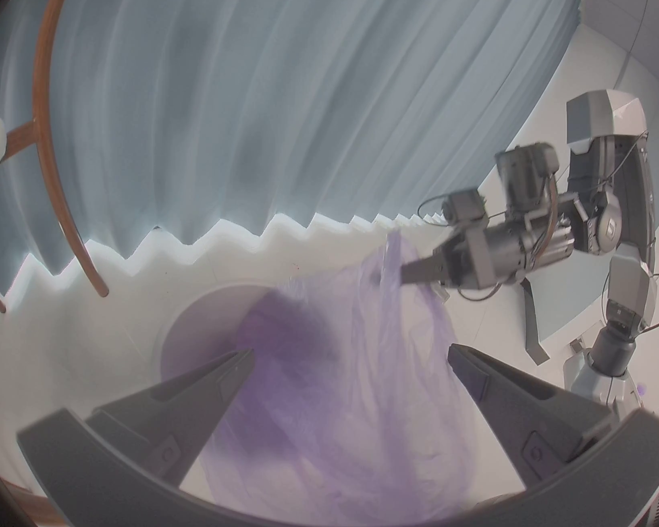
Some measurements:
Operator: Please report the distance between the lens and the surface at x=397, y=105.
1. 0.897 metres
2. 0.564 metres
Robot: 2
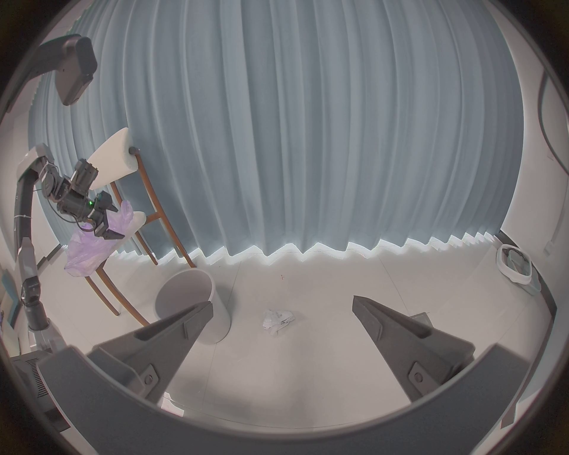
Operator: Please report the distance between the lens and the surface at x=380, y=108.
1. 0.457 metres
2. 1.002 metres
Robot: 1
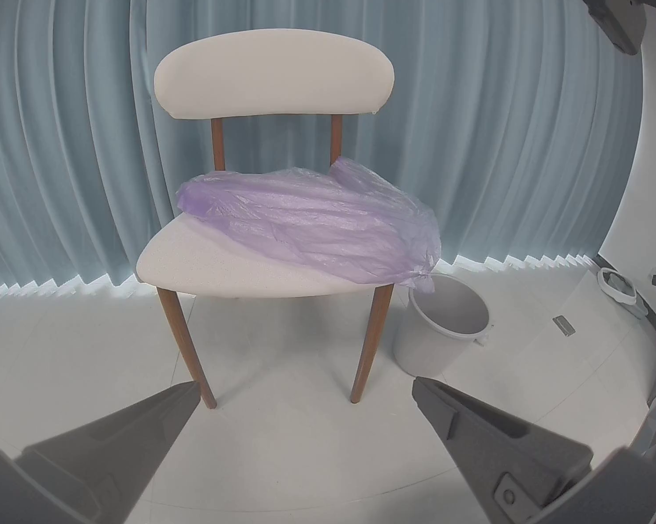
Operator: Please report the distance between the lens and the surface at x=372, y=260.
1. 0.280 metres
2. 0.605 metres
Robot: 1
